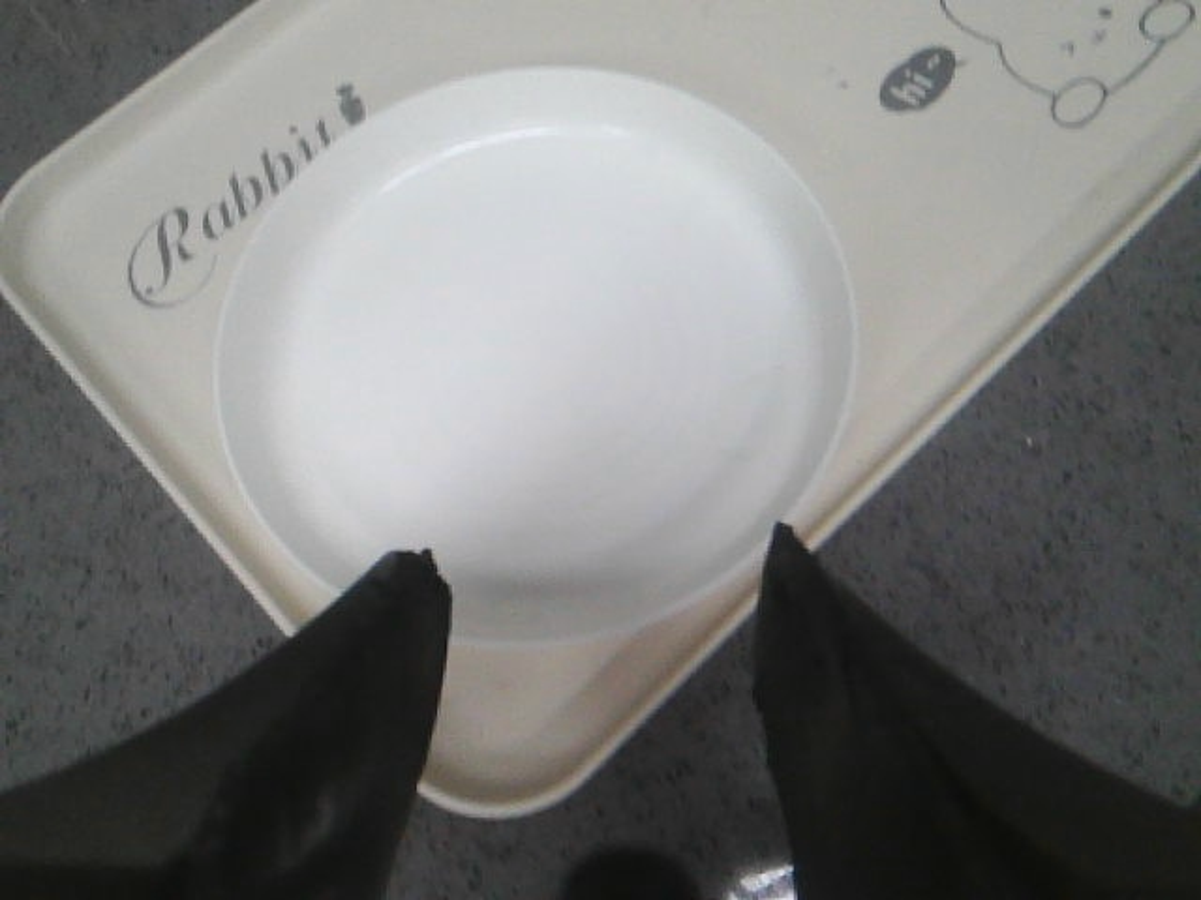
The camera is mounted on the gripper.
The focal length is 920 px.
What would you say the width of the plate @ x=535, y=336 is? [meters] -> 0.183
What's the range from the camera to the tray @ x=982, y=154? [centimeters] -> 29.6
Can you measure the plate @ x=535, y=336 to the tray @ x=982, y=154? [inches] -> 6.1
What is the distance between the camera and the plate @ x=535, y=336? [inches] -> 11.1
